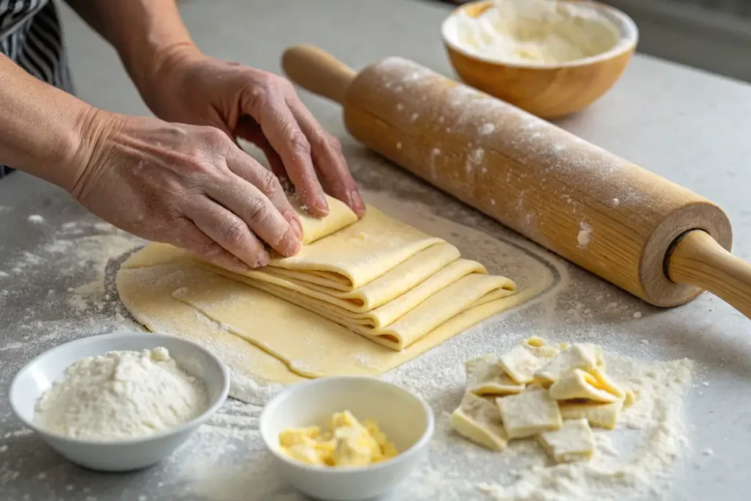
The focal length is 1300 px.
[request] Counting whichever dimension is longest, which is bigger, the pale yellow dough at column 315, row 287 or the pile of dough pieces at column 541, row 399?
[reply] I think the pale yellow dough.
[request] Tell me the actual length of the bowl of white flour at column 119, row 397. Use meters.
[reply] Roughly 0.122 meters.
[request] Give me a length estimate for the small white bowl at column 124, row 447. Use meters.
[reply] Roughly 0.122 meters at its longest.
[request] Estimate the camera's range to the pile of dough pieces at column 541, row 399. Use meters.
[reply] Around 0.754 meters.
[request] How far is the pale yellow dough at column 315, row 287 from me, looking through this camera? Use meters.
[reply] The depth is 0.873 meters.
